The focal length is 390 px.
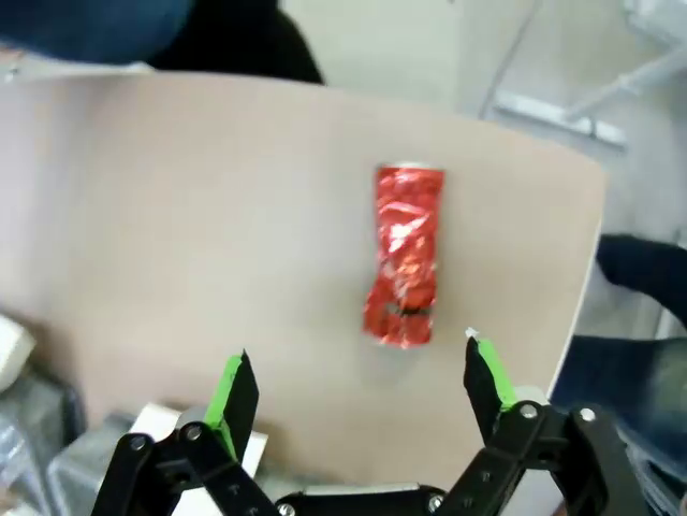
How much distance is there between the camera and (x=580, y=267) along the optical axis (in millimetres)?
237

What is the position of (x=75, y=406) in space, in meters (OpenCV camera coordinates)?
(-0.266, 0.140, 0.320)

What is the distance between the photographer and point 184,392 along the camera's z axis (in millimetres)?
288

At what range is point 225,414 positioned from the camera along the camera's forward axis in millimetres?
112

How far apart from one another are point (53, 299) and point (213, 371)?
0.627 ft

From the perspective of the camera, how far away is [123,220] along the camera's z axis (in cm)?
28.4

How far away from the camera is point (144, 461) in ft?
0.283

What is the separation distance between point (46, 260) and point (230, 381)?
1.027 feet

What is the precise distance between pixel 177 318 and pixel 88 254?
0.363 ft

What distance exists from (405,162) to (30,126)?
379 millimetres

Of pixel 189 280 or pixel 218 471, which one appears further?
pixel 189 280

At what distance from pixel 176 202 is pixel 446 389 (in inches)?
9.40

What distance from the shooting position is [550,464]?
0.299ft

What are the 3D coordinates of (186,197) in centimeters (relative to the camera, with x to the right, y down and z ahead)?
(-10.9, -5.3, 26.9)

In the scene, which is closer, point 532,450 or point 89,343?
point 532,450

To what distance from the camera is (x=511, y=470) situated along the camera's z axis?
76mm

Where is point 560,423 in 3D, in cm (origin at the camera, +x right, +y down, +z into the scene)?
(6.4, 4.4, 9.3)

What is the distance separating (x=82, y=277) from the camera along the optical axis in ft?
0.990

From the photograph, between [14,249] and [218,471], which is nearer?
[218,471]

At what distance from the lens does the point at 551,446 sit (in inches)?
3.50

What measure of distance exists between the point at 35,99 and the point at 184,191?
0.242 metres
